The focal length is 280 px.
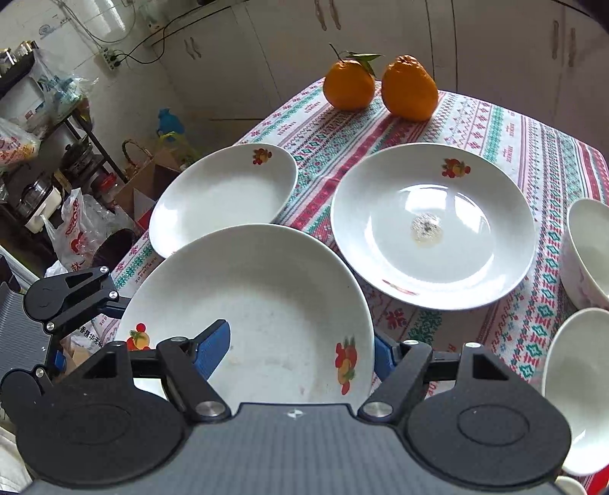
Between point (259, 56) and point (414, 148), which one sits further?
point (259, 56)

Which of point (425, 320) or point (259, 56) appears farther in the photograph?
point (259, 56)

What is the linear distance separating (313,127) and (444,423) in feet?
1.343

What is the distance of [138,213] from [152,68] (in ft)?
3.763

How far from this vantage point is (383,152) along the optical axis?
0.867ft

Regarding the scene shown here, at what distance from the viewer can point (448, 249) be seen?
0.722ft

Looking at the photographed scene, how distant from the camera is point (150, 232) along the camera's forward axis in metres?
0.293

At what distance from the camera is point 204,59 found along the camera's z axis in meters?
1.216

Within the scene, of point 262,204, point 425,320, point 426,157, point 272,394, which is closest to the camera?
point 272,394

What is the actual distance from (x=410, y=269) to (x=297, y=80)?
3.981 ft

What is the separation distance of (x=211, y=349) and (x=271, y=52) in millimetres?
1338

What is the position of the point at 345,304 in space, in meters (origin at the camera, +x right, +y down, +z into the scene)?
(0.025, 0.021, 0.138)

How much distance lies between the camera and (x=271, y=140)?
1.272ft

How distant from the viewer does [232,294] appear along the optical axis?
0.179 meters

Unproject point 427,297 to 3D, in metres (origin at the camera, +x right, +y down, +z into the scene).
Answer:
(0.095, 0.026, 0.187)

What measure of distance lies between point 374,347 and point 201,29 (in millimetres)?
1610

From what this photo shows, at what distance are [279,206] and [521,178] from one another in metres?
0.286

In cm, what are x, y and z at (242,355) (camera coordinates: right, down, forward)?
(-3.1, 5.6, 15.9)

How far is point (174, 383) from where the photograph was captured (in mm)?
66

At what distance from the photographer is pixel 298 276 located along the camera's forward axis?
0.534 feet

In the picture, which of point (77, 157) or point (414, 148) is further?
point (77, 157)

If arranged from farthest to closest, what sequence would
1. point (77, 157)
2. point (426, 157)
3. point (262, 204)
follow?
point (77, 157) → point (262, 204) → point (426, 157)

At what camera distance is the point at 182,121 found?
5.291 feet
